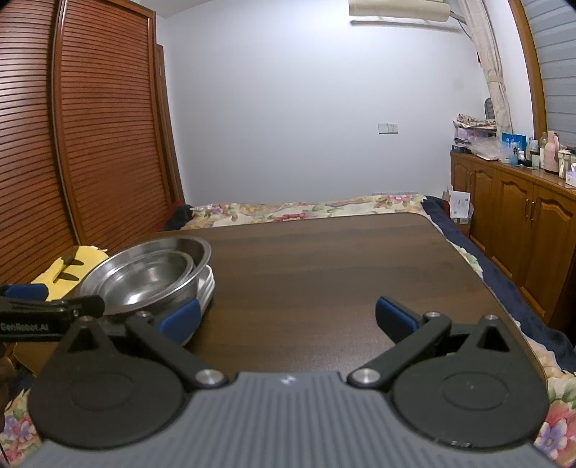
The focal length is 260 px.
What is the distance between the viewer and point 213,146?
7.305ft

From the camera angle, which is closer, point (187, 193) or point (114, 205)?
point (114, 205)

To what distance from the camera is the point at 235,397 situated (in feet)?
0.163

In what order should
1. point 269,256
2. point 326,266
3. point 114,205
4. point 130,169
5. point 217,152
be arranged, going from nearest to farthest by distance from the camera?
point 326,266 → point 269,256 → point 114,205 → point 130,169 → point 217,152

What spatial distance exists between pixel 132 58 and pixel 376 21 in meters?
1.889

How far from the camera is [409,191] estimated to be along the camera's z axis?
2.110 m

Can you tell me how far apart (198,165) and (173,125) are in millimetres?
484

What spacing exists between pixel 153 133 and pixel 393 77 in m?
1.834

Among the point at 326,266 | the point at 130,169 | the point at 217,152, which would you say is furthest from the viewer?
the point at 217,152

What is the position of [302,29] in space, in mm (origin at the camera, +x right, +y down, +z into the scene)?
(100, -1728, 1733)

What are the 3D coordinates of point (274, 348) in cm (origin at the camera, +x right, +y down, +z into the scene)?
(-1.5, 10.4, 23.3)

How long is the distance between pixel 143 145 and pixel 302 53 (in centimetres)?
149.6

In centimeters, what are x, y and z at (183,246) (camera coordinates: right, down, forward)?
(-13.0, 1.2, 30.6)

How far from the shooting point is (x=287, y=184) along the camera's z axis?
2.260 metres

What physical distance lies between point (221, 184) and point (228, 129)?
0.499 meters

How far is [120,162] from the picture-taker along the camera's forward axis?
1.021 m

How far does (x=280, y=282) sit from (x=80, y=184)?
0.955 m

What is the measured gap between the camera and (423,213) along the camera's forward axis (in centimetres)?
122.6

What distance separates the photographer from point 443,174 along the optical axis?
6.534ft

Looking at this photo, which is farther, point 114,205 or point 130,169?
point 130,169

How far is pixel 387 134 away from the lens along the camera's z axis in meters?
1.974

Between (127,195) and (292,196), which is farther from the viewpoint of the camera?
(292,196)

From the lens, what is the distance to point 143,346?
0.221ft
